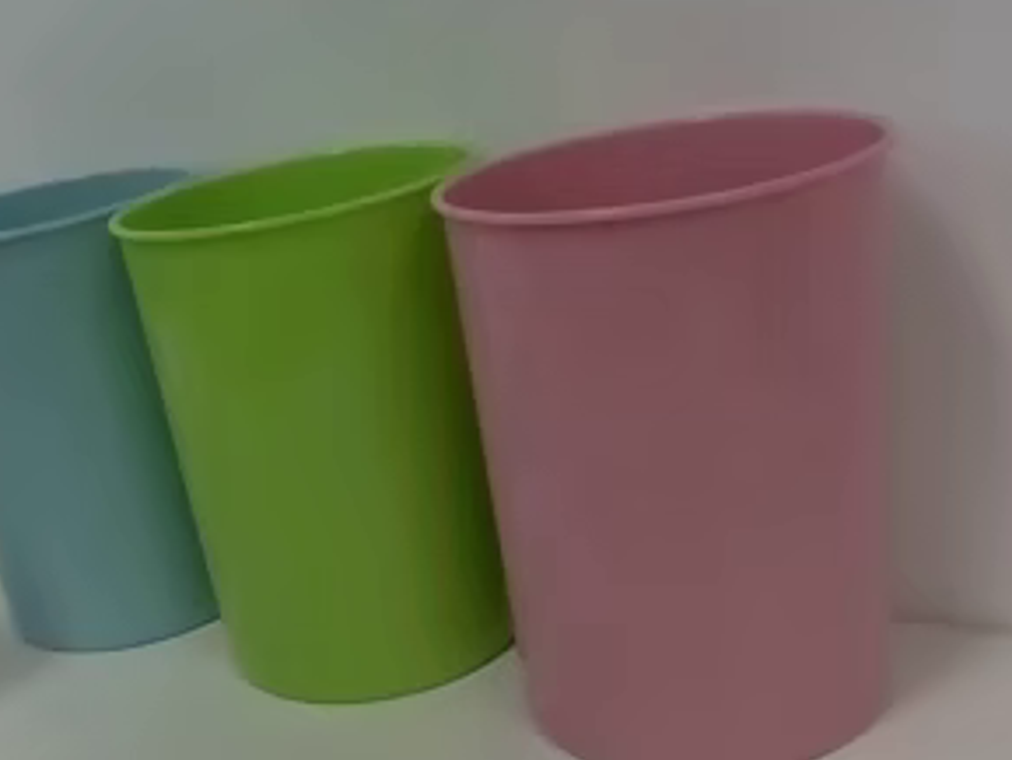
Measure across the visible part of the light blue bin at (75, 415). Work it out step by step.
True span ≈ 25.2 cm
Edges: (36, 186), (66, 651)
Span in pixels = √((66 − 36)² + (651 − 186)²) = 466 px
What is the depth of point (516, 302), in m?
0.444
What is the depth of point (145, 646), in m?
0.716
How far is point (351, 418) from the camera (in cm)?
54.5
